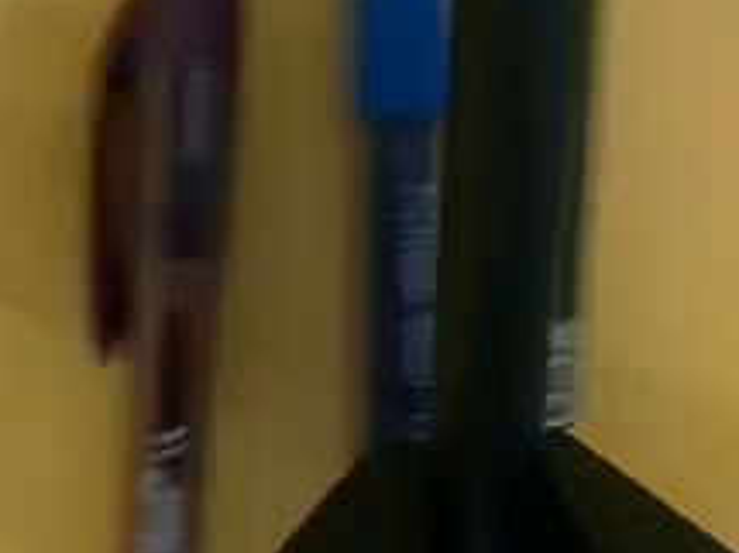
Prompt: Can you tell how far the maroon pen at pixel (170,170) is from the camera? A rough figure will do.
Response: 0.11 m

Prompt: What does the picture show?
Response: A blurry close-up of a dark reddish pen and a blue-topped pen-like item on a yellow surface, with a dark gripper at the bottom.

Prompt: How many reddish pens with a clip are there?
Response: There is one reddish pen with a clip.

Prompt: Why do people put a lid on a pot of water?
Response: A lid traps heat, so the water boils sooner.

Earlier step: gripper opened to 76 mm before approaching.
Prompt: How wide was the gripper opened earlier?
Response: 76 mm

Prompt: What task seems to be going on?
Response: Probably picking up a pen

